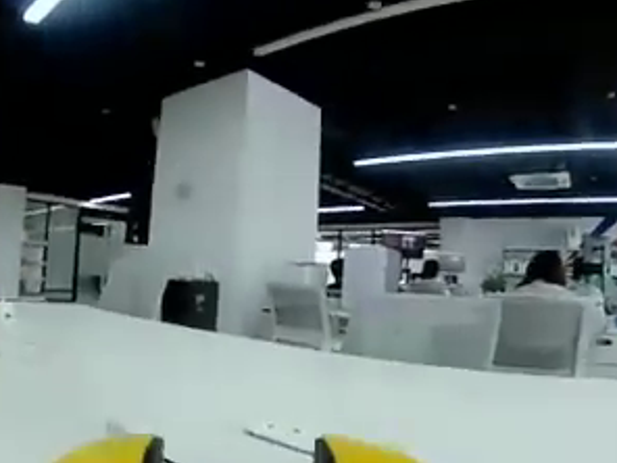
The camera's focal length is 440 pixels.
The spot at pixel (551, 209) and the spot at pixel (297, 111) differ in depth, and the closer of them is the spot at pixel (297, 111).
distance from the spot at pixel (351, 251) to the spot at pixel (261, 359) is roughly 188 cm
From the lens, the spot at pixel (55, 372) is about 65 cm away.
The spot at pixel (351, 251) has a depth from the camera of 284 cm.
The spot at pixel (76, 222) is at a depth of 502 cm.
Of the spot at pixel (188, 315) and the spot at pixel (261, 359), the more remote from the camera is the spot at pixel (188, 315).
Measured point to point, the spot at pixel (551, 209) and the spot at pixel (297, 111) are 357 cm apart.
